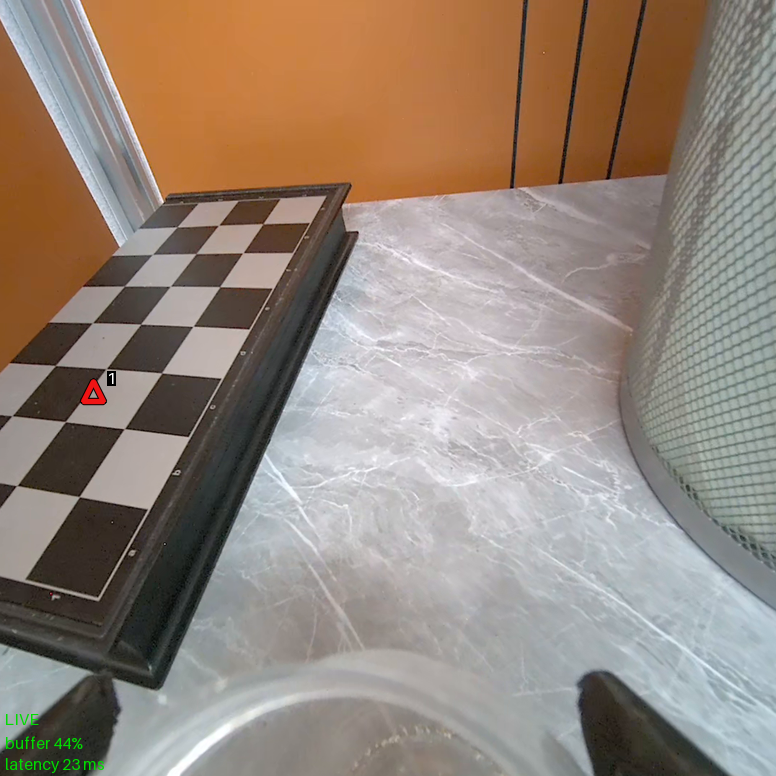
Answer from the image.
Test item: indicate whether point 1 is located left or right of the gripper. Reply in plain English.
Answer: Point 1? left.
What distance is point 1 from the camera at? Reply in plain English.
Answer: Estimated at 10 inches.
